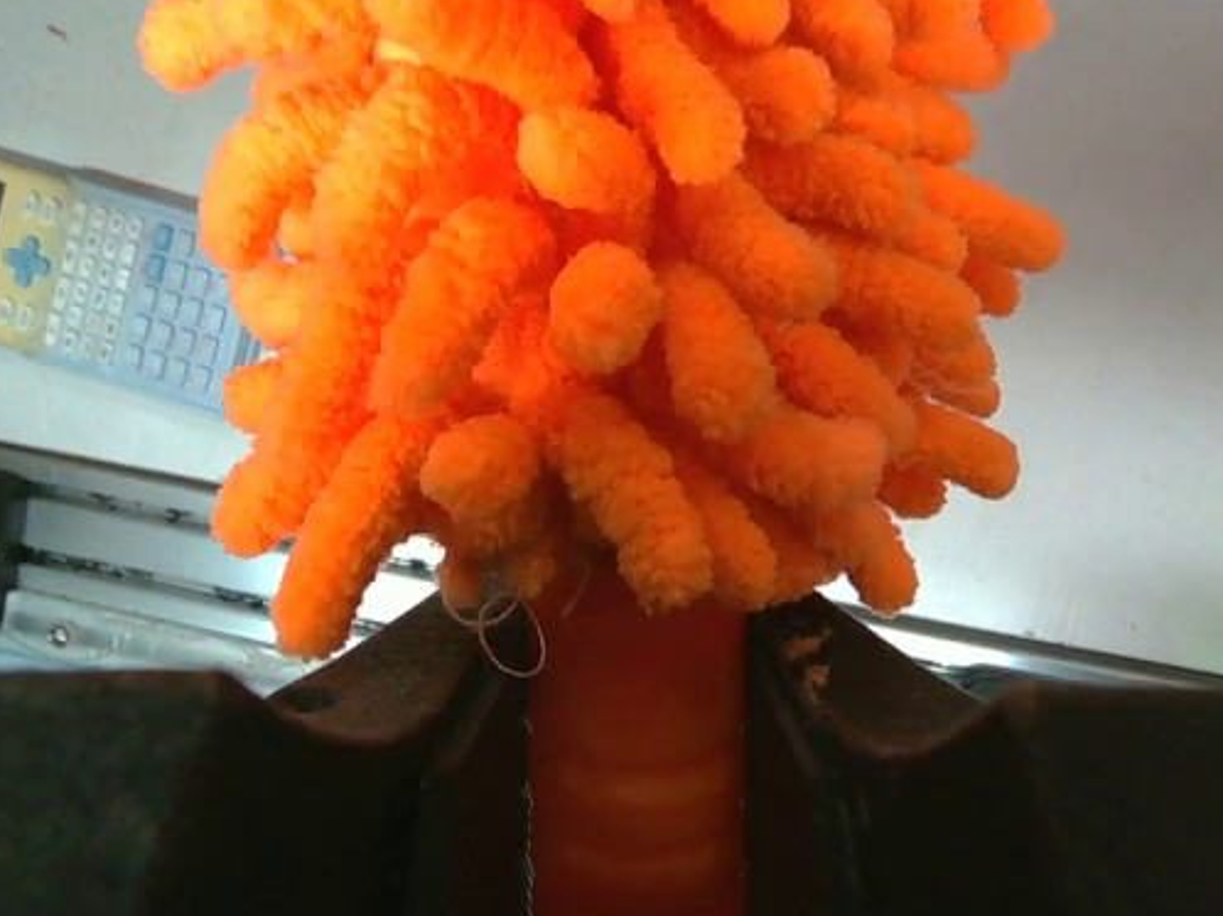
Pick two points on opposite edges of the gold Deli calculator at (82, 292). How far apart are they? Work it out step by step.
Actual span ≈ 8.3 cm
Edges: (63, 364), (115, 178)
Span in the image = sqrt((115 - 63)^2 + (364 - 178)^2) = 193 px
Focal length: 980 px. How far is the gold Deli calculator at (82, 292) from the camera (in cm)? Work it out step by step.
Distance from the camera = focal length * actual span / span in the image = 980 * 8.3 / 193 = 42.1 cm
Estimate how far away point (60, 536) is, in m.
0.432
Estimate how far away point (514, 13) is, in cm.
7.9
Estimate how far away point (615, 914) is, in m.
0.104
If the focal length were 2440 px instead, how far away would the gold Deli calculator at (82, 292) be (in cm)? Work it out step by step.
Distance from the camera = focal length * actual span / span in the image = 2440 * 8.3 / 193 = 104.9 cm
